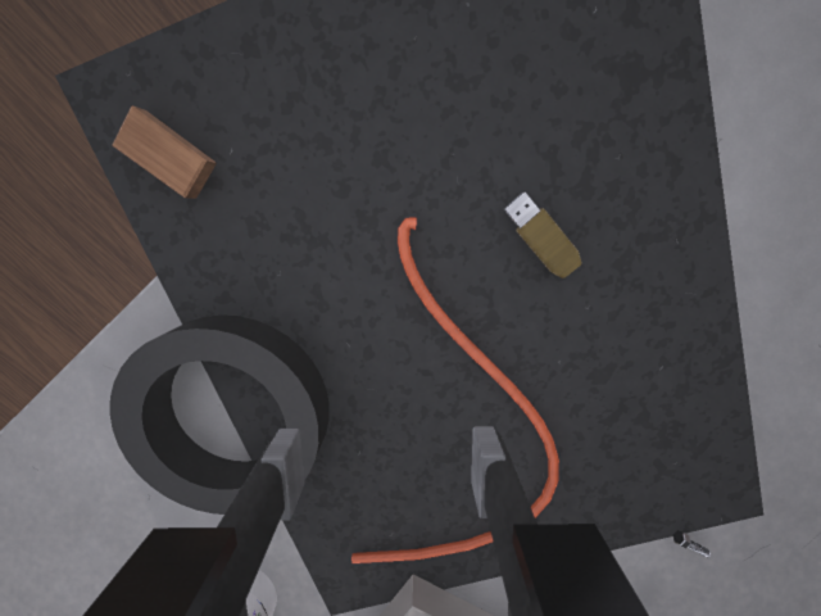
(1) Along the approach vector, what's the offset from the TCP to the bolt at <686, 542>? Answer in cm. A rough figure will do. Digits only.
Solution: 6
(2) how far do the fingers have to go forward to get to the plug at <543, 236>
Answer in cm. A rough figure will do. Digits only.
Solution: 6
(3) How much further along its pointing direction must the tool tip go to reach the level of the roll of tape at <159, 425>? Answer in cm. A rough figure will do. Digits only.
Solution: 6
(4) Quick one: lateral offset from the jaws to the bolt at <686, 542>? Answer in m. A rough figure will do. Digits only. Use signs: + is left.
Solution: -0.18
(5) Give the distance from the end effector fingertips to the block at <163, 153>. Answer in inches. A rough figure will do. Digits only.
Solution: 7
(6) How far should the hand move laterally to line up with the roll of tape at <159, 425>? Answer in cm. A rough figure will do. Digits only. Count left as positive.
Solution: 13
